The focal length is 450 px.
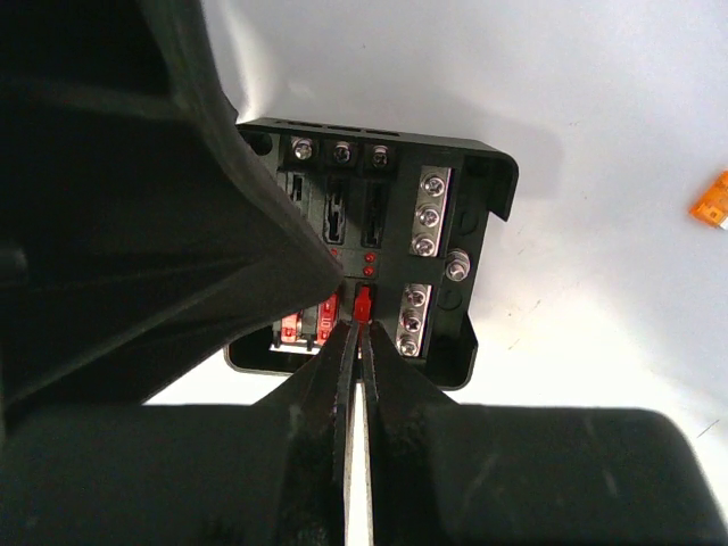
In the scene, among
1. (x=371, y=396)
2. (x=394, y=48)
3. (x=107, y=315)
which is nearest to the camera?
(x=107, y=315)

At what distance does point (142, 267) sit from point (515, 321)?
0.164 meters

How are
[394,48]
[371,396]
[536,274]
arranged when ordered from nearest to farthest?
[371,396] → [394,48] → [536,274]

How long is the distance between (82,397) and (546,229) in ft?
0.532

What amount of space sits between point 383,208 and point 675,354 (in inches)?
6.18

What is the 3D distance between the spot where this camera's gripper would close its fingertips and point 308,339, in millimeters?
22

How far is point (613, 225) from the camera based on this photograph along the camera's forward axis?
17.5cm

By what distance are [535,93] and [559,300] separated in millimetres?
86

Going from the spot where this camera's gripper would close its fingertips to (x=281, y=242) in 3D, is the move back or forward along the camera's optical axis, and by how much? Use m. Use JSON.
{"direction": "back", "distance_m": 0.063}

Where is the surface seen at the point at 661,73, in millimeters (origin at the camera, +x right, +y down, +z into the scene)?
(100, -69, 151)

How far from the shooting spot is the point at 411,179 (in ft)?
0.463

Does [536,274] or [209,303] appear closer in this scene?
[209,303]

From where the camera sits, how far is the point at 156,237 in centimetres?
6.5

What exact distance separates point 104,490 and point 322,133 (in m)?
0.118

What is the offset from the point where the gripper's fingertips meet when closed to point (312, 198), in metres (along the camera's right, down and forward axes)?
(-0.012, -0.043, -0.004)

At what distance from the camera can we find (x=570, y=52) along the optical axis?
0.488 ft

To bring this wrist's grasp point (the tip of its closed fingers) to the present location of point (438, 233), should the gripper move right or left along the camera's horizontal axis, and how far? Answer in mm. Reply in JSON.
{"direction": "right", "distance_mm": 29}

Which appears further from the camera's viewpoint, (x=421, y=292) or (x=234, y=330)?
(x=421, y=292)

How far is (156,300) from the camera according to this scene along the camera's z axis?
0.069 m

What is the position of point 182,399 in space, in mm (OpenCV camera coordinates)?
(-91, 61, 218)

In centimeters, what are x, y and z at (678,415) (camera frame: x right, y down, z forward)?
(15.3, 6.9, 21.8)

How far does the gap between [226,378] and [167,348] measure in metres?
0.134

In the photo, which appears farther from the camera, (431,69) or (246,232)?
(431,69)

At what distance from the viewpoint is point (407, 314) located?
162 mm

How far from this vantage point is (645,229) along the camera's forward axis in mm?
176

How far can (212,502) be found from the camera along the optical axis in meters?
0.031

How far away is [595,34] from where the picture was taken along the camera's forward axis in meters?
0.146
